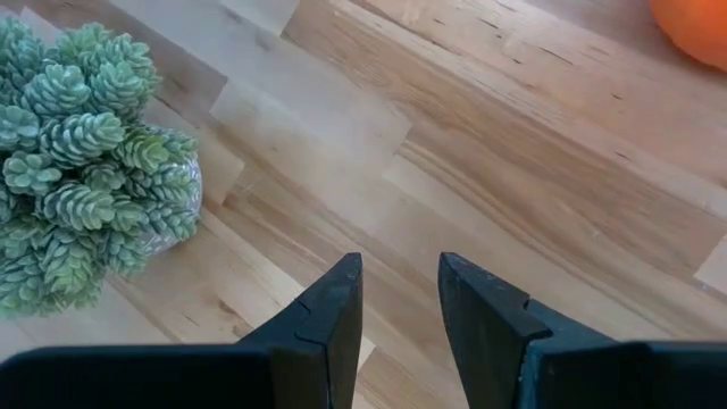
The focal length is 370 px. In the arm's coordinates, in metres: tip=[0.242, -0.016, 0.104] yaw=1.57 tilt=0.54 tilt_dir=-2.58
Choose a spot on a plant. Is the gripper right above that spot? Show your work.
Plant: at (97, 183)
Going straight down, the gripper lands at: (447, 252)
Error right in the image: about -0.148 m
Error up in the image: about 0.034 m
Image right, in the arm's axes = (cos(yaw), sin(yaw)) = (cos(1.57), sin(1.57)) = (0.001, 1.000)
Image up, in the arm's axes = (-sin(yaw), cos(yaw)) = (-1.000, 0.001)
Move = error right * image right + error up * image up = -0.148 * (0.001, 1.000) + 0.034 * (-1.000, 0.001) = (-0.034, -0.148) m
Goal = tip + move = (0.242, -0.016) + (-0.034, -0.148) = (0.208, -0.164) m
Length of the move = sqrt((-0.034)^2 + (-0.148)^2) = 0.152 m
Lined up (within 0.02 m)? 0.152 >= 0.02, so no
